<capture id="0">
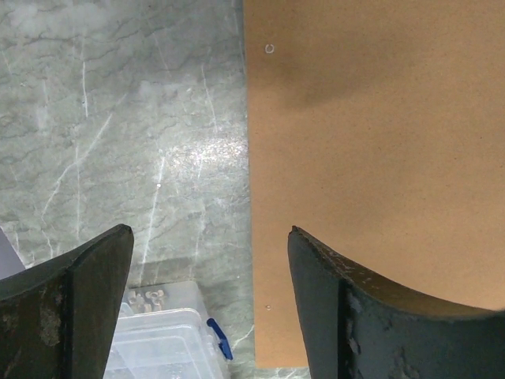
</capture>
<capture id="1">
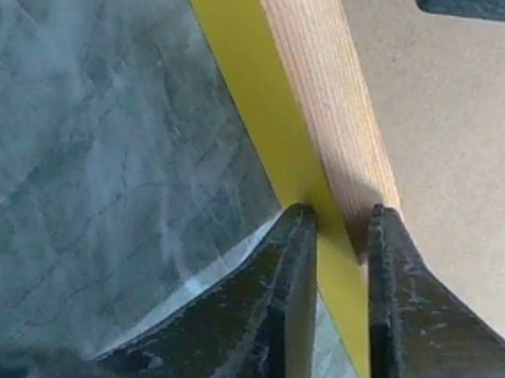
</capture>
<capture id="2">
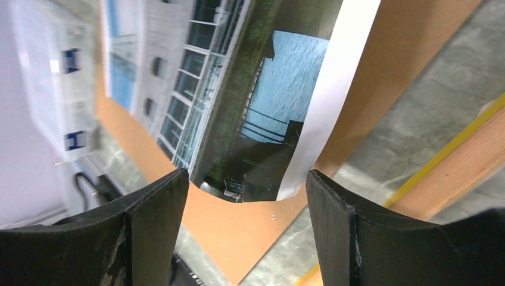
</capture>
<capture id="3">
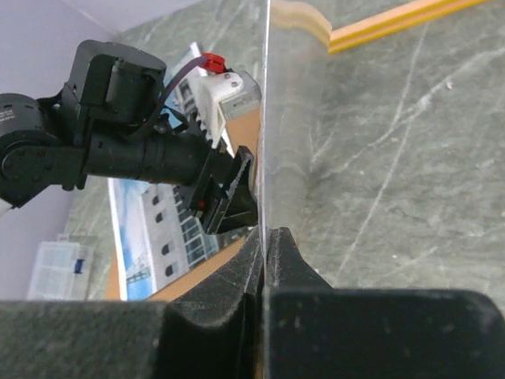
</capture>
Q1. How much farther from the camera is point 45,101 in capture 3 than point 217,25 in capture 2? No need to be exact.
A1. 21 cm

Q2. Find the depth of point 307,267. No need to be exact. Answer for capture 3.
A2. 10 cm

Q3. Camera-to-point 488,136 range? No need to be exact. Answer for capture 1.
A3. 19 cm

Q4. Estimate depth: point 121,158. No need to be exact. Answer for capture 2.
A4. 36 cm

